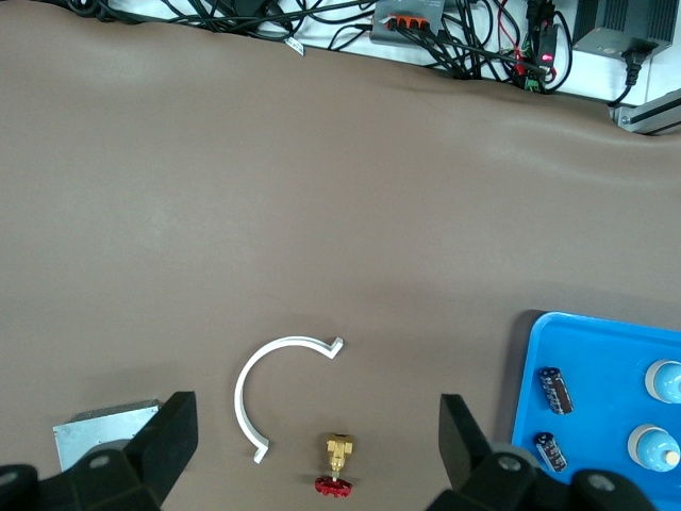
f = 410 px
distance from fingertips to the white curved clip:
40 centimeters
